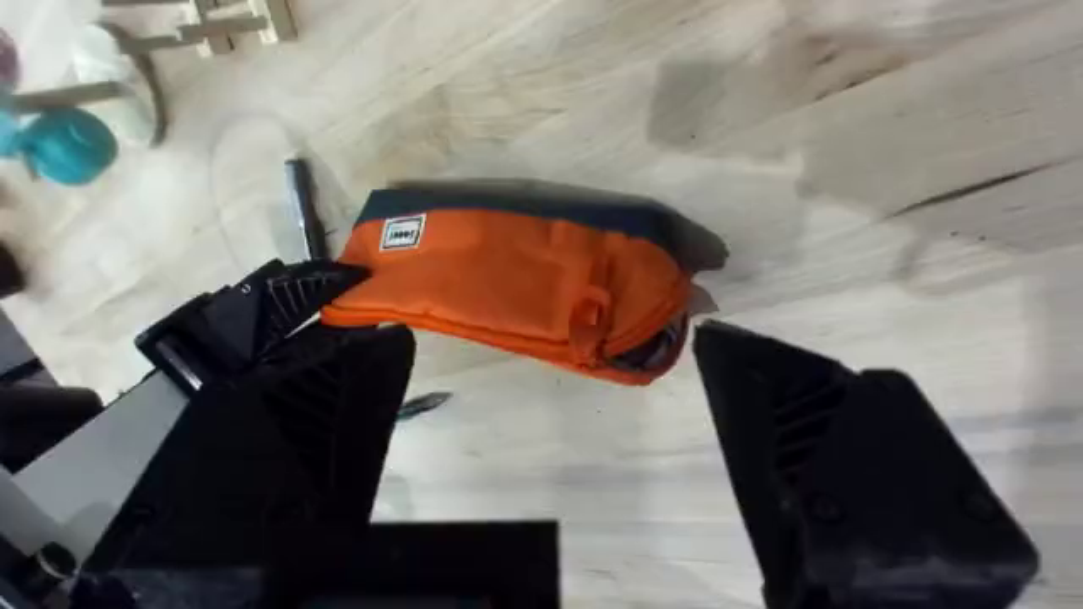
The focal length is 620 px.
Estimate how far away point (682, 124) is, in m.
0.301
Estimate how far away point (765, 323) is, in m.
0.328
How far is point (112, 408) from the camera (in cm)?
34.7
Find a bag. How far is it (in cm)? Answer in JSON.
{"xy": [508, 278], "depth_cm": 30.3}
